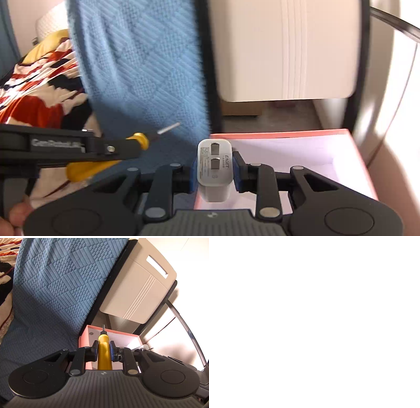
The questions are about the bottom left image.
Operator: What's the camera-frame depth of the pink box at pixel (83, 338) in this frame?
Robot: Approximately 412 mm.
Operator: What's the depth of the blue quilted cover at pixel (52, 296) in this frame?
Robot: Approximately 332 mm.
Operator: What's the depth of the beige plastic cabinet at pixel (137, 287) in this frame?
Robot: Approximately 367 mm.
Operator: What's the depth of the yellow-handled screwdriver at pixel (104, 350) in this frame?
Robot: Approximately 121 mm.
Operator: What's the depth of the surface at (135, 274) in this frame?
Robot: Approximately 327 mm.
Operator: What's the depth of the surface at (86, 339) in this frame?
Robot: Approximately 373 mm.
